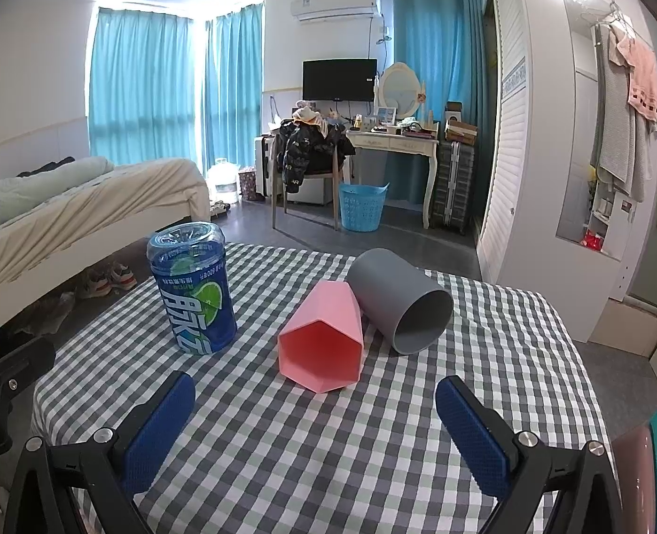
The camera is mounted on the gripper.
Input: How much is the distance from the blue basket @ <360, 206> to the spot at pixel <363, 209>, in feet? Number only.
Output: 0.1
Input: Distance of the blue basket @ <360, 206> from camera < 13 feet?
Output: yes
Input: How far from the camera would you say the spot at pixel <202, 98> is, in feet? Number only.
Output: 10.0
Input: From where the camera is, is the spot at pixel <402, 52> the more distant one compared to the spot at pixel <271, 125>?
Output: no
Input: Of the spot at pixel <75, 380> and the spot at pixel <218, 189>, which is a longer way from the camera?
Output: spot at pixel <218, 189>
